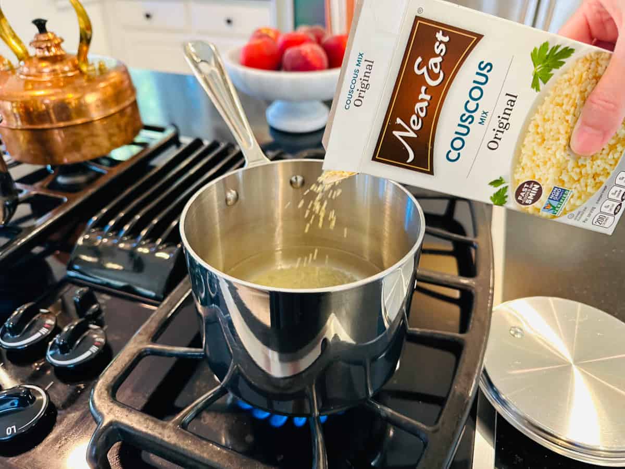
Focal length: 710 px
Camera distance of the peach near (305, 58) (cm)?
98.3

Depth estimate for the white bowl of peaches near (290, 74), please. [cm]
96.7

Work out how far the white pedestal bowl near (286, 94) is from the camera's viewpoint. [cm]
99.1

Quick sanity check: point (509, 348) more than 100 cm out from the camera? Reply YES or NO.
NO.

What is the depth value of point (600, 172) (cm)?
61.1

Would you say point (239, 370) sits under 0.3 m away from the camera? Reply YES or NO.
NO.

